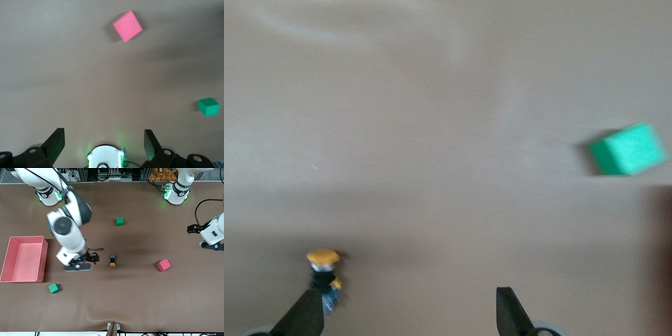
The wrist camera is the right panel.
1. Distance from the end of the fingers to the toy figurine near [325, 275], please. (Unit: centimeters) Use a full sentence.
The distance separating the toy figurine near [325, 275] from the fingertips is 28 centimetres.
